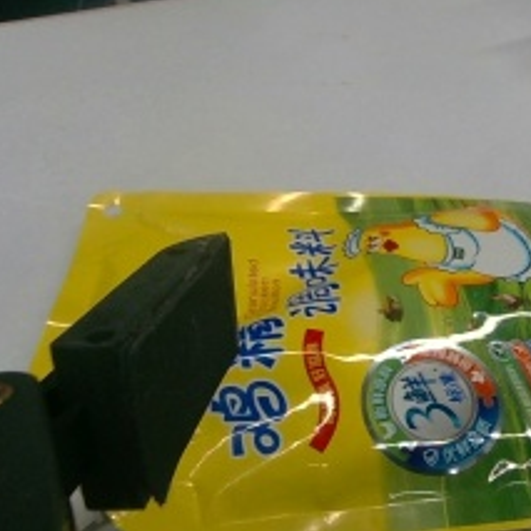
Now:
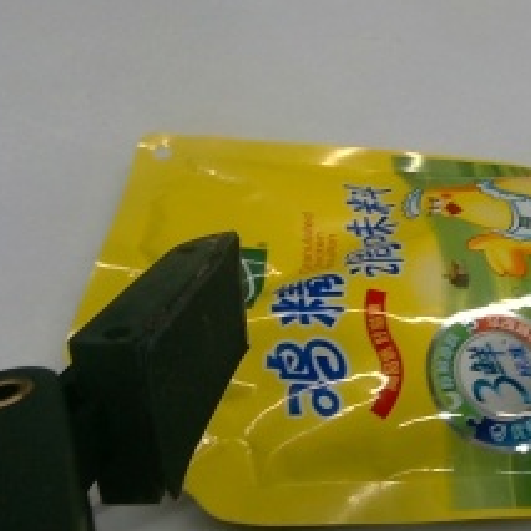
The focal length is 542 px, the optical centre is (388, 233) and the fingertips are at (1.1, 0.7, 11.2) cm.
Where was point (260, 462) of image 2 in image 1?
[205, 503]
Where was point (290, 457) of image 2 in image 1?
[235, 496]
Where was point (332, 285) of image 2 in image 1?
[273, 328]
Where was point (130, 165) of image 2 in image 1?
[82, 225]
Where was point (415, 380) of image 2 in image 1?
[350, 413]
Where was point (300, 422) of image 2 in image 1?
[243, 461]
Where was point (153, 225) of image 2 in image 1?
[103, 282]
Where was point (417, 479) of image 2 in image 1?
[355, 508]
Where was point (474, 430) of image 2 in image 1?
[408, 456]
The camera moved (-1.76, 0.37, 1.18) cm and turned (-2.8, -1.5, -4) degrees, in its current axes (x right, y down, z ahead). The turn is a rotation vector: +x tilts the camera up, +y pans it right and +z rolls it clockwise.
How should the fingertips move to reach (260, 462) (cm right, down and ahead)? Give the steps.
Same point in image 1: (205, 503)
Lens distortion: small
With the camera's turn undone = (205, 503) rotated by (2.8, 1.5, 4) degrees = (208, 456)
Disparity in x = 208 - 260 = -52 px
Pixels from centre = 208 - 388 = -180 px
Depth = (focal length · move right - pixels from centre · move ahead) / disparity = (542 · (-1.76) - (-180) · 1.18) / (-52) = (-953.92 - (-212.4)) / (-52) = -741.52 / (-52) = 14.3 cm
Right of the camera = (x - centre x) · depth / focal length = (260 - 388) · 14.3 / 542 = -3.4 cm
Down from the camera = (y - centre y) · depth / focal length = (462 - 233) · 14.3 / 542 = 6.0 cm
From the fingertips = (right, down, depth) - fingertips = (-3.4, 6.0, 14.3) - (1.1, 0.7, 11.2) = (-4.5, 5.3, 3.1) cm
If I closed now, would that point be between the fingertips? no
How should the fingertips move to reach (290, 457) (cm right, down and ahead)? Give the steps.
Same point in image 1: (235, 496)
Lens distortion: small
With the camera's turn undone = (235, 496) rotated by (2.8, 1.5, 4) degrees = (237, 452)
Disparity in x = 237 - 290 = -53 px
Pixels from centre = 237 - 388 = -151 px
Depth = (focal length · move right - pixels from centre · move ahead) / disparity = (542 · (-1.76) - (-151) · 1.18) / (-53) = (-953.92 - (-178.18)) / (-53) = -775.74 / (-53) = 14.6 cm
Right of the camera = (x - centre x) · depth / focal length = (290 - 388) · 14.6 / 542 = -2.6 cm
Down from the camera = (y - centre y) · depth / focal length = (457 - 233) · 14.6 / 542 = 6.0 cm
From the fingertips = (right, down, depth) - fingertips = (-2.6, 6.0, 14.6) - (1.1, 0.7, 11.2) = (-3.7, 5.3, 3.4) cm
If I closed now, would that point be between the fingertips? no
